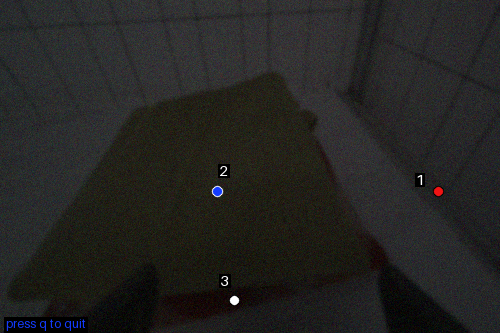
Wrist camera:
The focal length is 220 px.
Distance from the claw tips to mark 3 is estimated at 0.08 m.
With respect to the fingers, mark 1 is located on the right.
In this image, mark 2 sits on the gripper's left.
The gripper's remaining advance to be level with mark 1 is 0.19 m.
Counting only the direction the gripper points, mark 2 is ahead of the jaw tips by 0.07 m.
